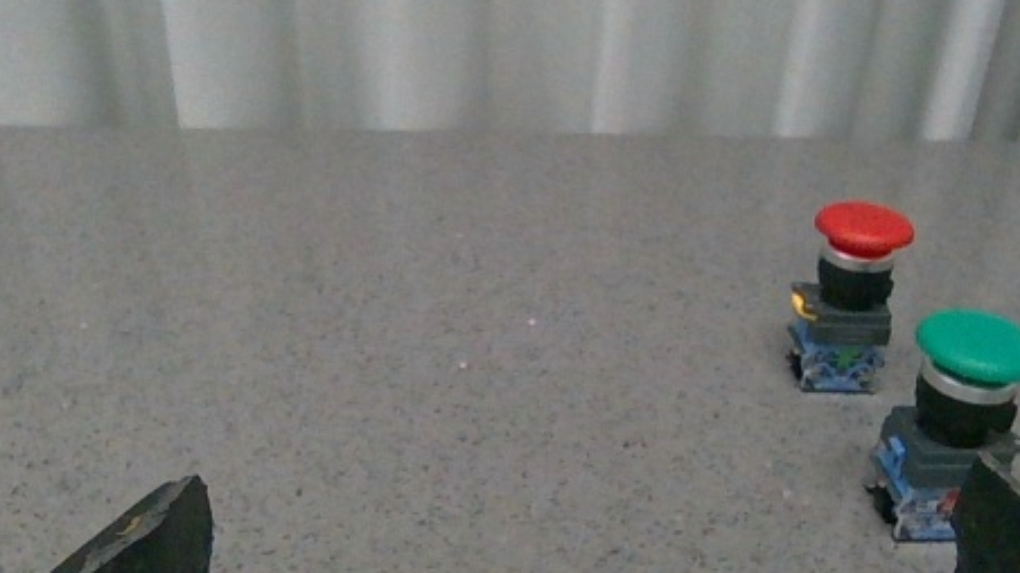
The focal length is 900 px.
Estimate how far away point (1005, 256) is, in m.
0.508
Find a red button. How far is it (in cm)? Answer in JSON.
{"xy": [863, 228], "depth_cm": 35.4}
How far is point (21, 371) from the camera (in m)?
0.396
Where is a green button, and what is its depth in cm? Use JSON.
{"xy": [978, 346], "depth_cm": 28.4}
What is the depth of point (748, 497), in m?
0.327
